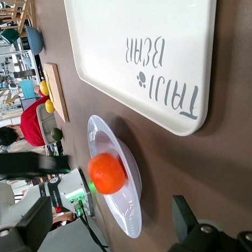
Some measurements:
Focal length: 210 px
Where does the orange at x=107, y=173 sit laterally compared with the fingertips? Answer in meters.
left by 0.019

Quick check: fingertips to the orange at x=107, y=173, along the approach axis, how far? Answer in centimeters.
18.1

